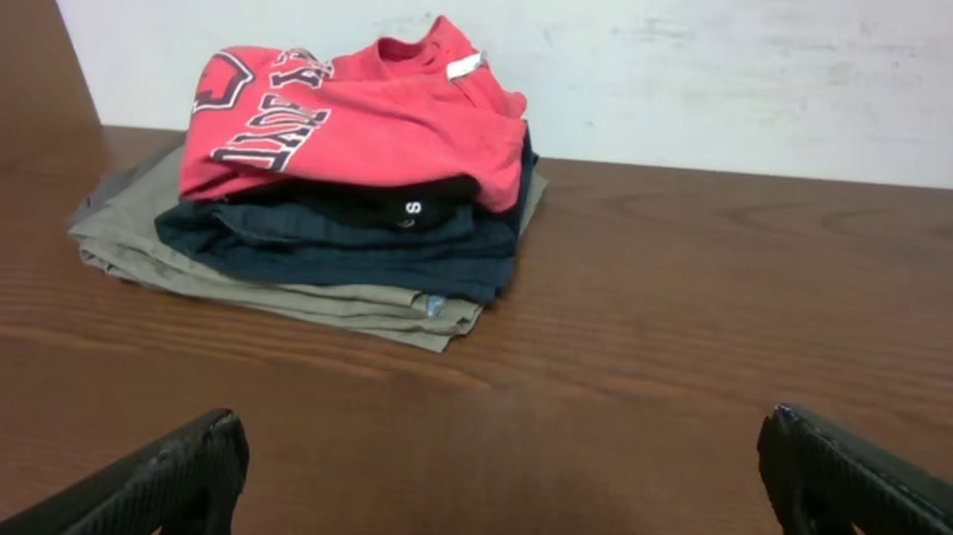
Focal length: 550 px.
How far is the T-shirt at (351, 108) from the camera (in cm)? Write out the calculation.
True span ≈ 22.3 cm
Opposite edges: (194, 102), (520, 116)
Apparent span = √((520 − 194)² + (116 − 102)²) = 326 px
Distance = focal length × true span ÷ apparent span = 550 × 22.3 ÷ 326 = 37.6 cm
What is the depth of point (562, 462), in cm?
27.9
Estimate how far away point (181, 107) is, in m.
0.631
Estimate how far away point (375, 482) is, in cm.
26.5
